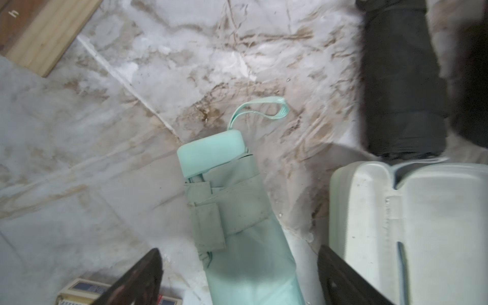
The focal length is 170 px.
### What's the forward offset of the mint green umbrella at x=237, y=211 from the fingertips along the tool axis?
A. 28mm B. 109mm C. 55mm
A.

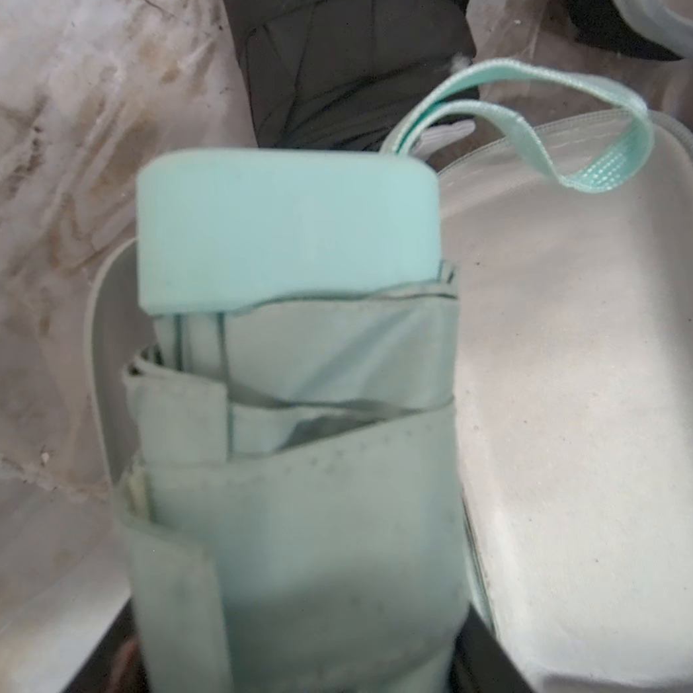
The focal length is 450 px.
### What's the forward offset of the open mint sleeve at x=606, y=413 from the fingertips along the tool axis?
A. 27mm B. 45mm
B.

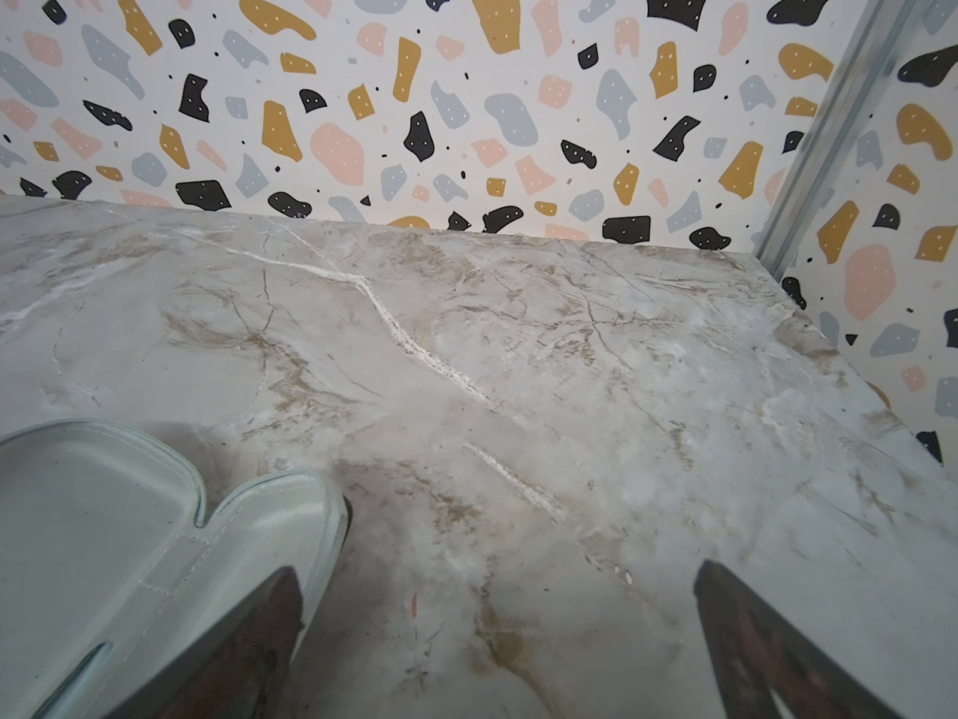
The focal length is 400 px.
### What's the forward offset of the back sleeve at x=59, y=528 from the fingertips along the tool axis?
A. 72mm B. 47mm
A.

